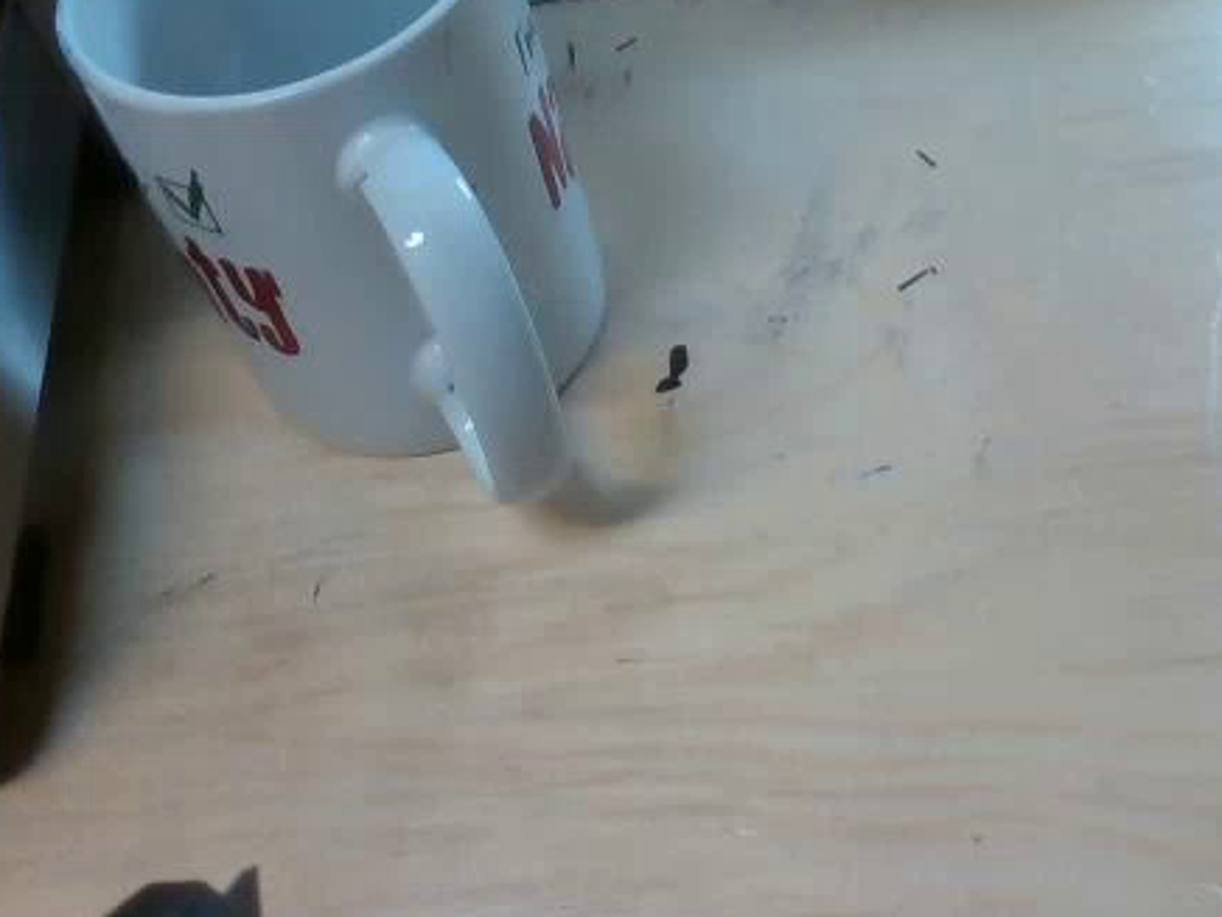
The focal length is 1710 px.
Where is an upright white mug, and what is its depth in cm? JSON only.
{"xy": [301, 155], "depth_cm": 29.1}
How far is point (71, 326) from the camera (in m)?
0.40
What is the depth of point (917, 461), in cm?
33.9
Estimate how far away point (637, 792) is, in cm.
30.5
